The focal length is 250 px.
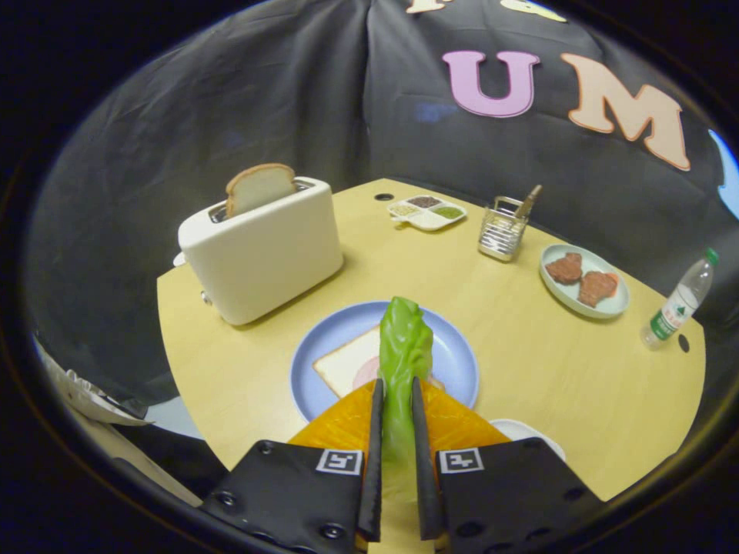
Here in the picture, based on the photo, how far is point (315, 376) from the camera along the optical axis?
0.866 feet

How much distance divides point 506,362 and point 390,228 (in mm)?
391

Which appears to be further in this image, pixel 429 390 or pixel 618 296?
pixel 618 296

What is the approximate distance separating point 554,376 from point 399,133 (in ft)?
2.967

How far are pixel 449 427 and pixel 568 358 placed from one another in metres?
0.304

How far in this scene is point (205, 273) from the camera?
263 millimetres

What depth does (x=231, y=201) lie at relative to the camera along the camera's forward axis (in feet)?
0.859

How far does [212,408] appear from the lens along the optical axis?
0.802 ft

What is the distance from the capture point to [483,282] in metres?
0.396

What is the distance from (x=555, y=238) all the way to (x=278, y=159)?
2.852 feet

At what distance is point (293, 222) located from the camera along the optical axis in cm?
31.2

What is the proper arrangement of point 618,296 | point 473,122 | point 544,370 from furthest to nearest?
point 473,122, point 618,296, point 544,370

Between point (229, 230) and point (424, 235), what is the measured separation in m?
0.384

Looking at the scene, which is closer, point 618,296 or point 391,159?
point 618,296

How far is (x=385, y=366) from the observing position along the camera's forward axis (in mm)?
148

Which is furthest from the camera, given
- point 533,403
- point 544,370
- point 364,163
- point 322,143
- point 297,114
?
point 364,163

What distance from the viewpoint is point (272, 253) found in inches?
12.33

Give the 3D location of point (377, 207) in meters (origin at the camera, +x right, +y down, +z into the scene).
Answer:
(0.018, -0.210, 0.643)

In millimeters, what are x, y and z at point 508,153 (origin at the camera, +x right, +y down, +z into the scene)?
(375, -410, 553)

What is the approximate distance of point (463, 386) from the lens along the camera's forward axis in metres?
0.238

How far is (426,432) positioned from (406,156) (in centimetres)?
90.6

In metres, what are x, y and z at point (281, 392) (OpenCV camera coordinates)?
(-0.113, 0.159, 0.266)

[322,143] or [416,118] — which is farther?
[322,143]
